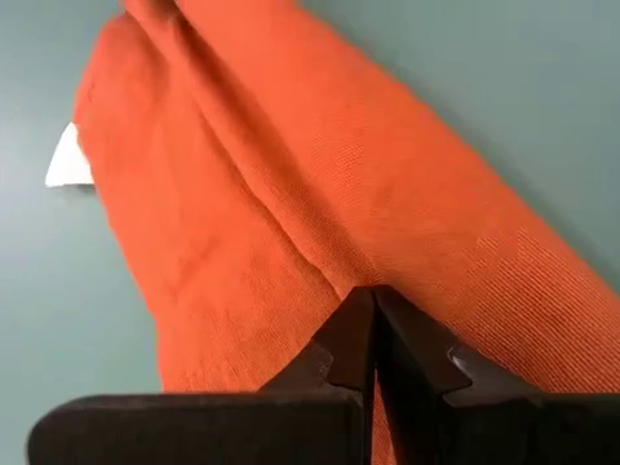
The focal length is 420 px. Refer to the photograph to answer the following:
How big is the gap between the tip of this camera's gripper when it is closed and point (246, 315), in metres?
0.04

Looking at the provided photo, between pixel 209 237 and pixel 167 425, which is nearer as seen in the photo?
pixel 167 425

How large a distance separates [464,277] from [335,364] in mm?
46

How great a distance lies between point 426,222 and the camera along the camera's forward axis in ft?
0.33

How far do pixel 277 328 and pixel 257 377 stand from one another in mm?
14

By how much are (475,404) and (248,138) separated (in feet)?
0.34

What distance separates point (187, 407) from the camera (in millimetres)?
36

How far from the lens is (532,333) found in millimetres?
89

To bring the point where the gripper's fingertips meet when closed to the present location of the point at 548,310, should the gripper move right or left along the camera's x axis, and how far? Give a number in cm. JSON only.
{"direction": "right", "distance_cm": 3.6}

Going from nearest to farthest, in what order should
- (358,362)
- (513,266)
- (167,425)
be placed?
(167,425) → (358,362) → (513,266)

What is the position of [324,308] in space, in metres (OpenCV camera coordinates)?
(0.004, 0.021, 0.114)

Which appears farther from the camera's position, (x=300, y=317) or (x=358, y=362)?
(x=300, y=317)

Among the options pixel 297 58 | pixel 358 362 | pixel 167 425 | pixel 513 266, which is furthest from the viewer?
pixel 297 58

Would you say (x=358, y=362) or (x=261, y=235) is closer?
(x=358, y=362)

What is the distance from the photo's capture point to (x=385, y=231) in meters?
0.11

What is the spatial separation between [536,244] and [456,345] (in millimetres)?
38

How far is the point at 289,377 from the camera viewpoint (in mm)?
63

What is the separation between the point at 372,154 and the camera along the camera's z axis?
0.363 ft

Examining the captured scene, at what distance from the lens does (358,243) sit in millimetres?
110

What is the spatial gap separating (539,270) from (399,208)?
35 mm

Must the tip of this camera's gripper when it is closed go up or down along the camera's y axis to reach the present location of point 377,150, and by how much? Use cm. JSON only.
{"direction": "up", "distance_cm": 4.2}

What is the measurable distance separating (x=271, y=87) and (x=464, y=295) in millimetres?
85

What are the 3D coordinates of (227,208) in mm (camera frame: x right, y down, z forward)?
(-25, -7, 131)

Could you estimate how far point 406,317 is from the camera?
8.5 cm

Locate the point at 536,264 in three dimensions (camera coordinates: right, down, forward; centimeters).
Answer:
(5.1, 0.7, 9.1)

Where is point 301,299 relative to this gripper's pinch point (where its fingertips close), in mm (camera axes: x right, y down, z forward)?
(-19, -2, 6)

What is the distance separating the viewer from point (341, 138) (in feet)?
0.38
